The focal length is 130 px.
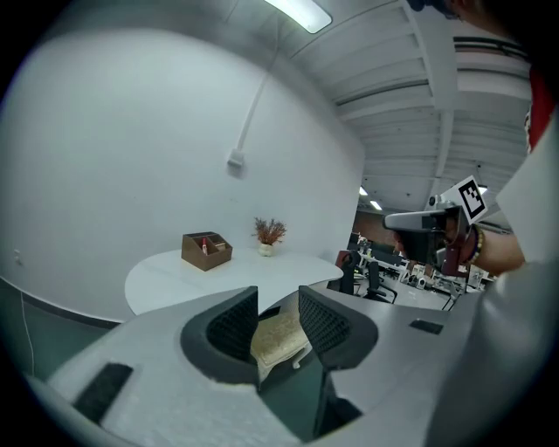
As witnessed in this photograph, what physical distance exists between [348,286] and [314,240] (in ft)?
2.093

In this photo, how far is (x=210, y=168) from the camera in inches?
28.02

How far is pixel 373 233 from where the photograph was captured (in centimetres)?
464.5

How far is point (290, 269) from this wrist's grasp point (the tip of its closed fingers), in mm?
672

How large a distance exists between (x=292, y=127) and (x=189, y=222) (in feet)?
3.544

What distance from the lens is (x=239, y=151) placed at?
0.761 m

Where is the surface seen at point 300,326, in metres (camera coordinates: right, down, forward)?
(0.128, 0.641, 0.671)

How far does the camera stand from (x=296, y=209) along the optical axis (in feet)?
3.845

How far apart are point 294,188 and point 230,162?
0.574 meters

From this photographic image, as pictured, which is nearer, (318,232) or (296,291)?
(296,291)

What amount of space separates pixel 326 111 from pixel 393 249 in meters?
3.389

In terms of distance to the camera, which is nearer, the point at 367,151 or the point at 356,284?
the point at 356,284

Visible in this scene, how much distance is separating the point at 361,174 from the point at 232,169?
6.565 ft

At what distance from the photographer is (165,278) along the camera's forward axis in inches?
14.18

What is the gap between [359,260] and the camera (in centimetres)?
133.7

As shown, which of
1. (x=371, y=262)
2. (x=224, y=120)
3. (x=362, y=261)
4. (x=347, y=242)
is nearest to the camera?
(x=224, y=120)

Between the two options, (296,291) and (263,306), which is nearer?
(263,306)

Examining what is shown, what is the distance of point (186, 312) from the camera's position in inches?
2.39

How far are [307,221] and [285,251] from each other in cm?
39.8

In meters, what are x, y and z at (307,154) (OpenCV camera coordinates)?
(0.270, -0.625, 1.136)

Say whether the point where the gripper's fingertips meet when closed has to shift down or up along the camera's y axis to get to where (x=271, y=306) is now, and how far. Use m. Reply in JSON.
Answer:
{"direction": "down", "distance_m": 0.235}

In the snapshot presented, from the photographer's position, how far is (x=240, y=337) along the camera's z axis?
8.1cm

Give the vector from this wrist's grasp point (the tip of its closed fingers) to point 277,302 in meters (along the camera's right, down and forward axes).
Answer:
(-0.014, 0.236, 0.318)

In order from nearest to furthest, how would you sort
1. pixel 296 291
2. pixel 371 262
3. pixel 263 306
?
pixel 263 306 < pixel 296 291 < pixel 371 262

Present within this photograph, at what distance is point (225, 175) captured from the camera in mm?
774

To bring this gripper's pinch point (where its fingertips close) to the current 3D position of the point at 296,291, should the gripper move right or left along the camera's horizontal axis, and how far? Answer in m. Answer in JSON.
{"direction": "right", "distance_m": 0.068}

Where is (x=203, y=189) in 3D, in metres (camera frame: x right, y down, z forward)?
(-0.447, -0.197, 0.713)
